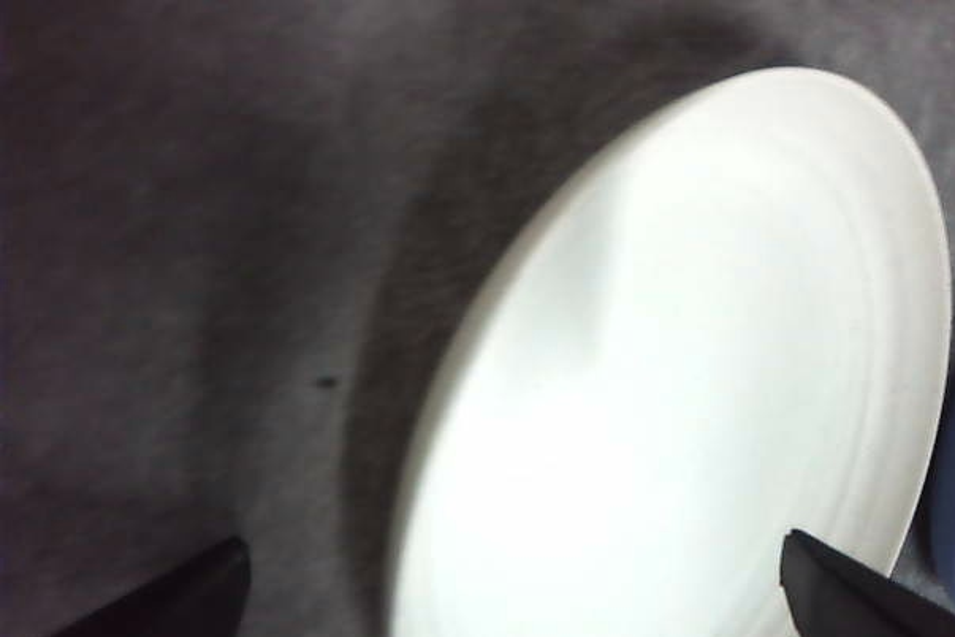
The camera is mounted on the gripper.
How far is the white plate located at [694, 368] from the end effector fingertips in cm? Around 9.3 centimetres to the white plate.
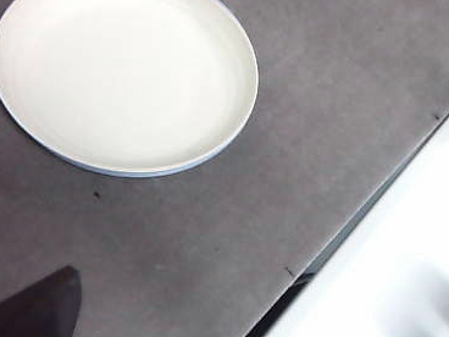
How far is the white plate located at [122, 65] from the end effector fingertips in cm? Around 37.8 centimetres to the white plate.
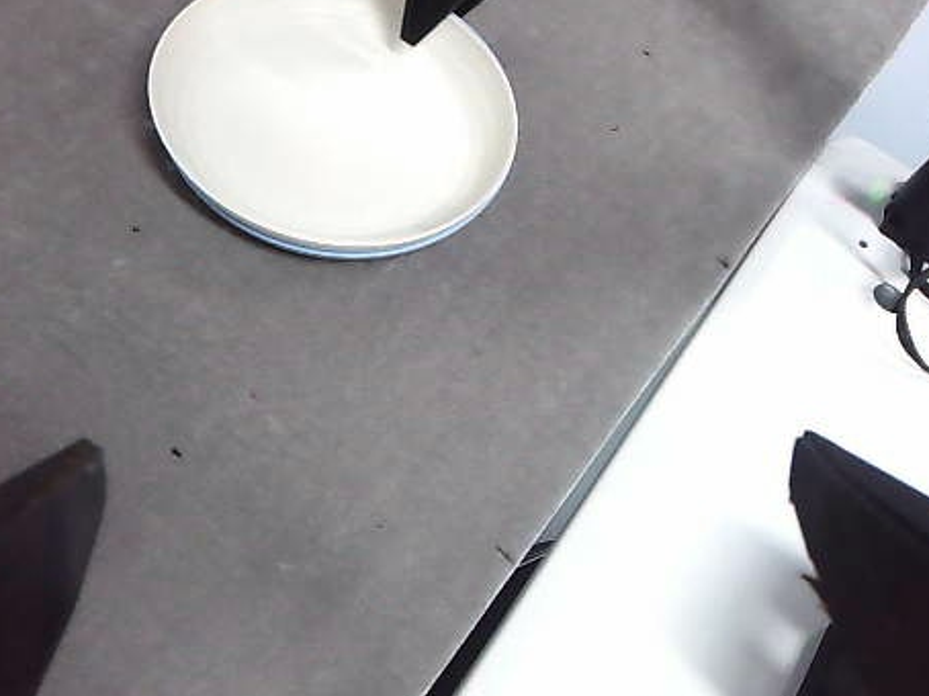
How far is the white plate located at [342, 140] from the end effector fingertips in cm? Around 41.4 centimetres to the white plate.
